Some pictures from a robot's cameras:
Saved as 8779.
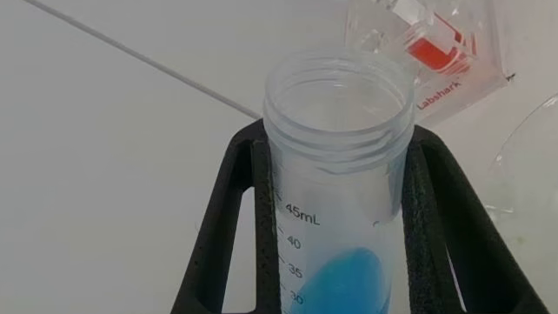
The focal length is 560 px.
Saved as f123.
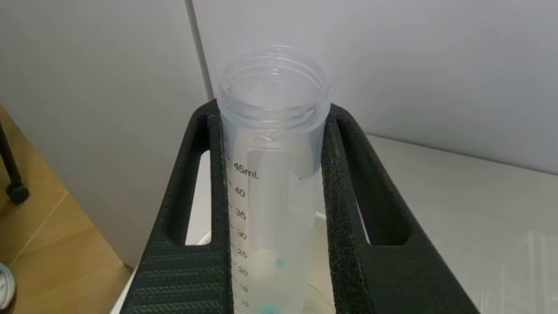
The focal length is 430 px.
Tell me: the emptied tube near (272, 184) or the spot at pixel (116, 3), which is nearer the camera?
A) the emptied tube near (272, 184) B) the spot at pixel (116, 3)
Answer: A
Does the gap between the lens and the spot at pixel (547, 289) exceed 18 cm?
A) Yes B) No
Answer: A
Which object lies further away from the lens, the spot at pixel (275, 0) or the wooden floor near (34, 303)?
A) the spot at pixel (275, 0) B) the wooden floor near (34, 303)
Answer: B
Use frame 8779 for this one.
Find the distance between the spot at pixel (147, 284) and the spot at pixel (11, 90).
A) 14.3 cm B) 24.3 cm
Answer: A
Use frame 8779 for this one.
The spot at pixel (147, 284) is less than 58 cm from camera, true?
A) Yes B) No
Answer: A
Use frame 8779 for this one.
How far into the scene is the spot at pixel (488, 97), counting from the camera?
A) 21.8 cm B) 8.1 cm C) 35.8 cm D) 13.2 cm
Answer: C
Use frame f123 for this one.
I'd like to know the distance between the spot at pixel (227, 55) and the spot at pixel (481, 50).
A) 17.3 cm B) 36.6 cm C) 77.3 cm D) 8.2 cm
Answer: A
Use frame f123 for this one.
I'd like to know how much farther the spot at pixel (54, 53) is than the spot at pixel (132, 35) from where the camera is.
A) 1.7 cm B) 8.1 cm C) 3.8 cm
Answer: B
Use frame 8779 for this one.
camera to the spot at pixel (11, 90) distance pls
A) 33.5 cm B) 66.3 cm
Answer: A
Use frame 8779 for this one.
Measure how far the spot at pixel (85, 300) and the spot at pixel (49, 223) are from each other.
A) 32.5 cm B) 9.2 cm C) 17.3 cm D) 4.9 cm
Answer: D
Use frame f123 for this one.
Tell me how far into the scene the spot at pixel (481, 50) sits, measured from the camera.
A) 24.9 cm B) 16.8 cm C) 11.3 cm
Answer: A
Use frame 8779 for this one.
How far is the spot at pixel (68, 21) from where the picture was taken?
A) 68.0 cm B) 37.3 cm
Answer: B
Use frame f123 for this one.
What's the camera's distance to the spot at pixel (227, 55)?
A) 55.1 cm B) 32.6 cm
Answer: B
